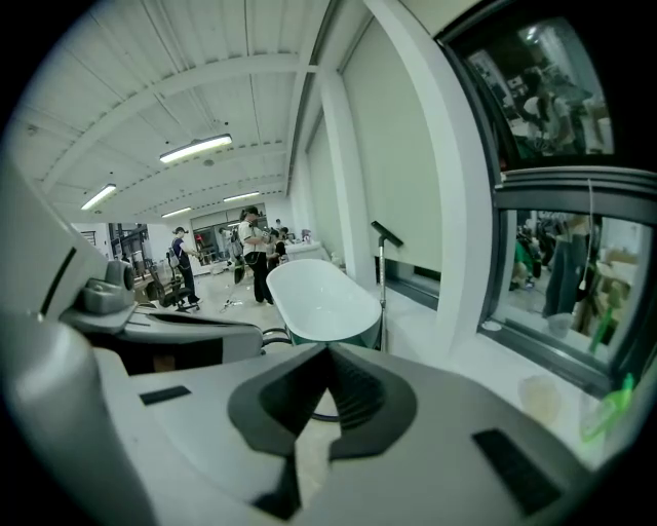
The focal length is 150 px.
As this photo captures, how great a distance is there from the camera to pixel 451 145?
1.083 feet

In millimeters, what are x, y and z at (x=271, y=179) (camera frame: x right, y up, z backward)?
(-1817, 2711, -4310)

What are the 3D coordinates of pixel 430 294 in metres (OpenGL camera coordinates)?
(0.699, -0.196, -0.956)

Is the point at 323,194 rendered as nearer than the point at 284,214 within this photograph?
Yes

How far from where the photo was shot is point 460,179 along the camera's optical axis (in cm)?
34.5

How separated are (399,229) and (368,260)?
0.457 metres

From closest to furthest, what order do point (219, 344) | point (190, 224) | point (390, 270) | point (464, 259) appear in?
point (219, 344), point (464, 259), point (390, 270), point (190, 224)

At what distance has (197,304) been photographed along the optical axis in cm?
241.5

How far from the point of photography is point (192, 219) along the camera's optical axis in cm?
415.6

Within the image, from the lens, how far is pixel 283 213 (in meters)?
4.804

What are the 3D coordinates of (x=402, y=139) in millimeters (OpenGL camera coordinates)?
(410, 711, -678)

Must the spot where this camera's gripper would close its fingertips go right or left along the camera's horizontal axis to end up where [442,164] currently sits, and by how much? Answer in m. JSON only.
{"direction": "right", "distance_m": 0.374}

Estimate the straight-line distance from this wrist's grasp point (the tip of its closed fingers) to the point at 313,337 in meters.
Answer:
0.660

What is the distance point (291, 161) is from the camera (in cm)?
324.2

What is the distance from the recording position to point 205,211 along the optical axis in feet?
13.881

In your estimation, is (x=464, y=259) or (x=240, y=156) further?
(x=240, y=156)

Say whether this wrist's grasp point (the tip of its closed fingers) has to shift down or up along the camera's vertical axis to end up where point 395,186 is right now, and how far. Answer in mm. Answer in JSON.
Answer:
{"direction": "up", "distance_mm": 541}

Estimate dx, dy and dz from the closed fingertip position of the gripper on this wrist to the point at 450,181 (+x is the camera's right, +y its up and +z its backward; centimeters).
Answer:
(38.6, 32.0, -27.3)

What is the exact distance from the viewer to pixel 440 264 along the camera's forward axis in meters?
0.667

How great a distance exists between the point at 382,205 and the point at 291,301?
114.2cm

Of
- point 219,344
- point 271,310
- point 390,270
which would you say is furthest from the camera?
point 271,310

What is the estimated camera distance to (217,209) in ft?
14.192

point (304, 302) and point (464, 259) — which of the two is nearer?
point (464, 259)

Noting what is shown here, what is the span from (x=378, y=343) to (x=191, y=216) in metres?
6.362

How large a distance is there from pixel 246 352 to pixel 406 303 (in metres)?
1.093

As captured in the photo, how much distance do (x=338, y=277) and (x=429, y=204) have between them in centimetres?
100.5

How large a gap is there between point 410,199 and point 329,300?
117.0 centimetres
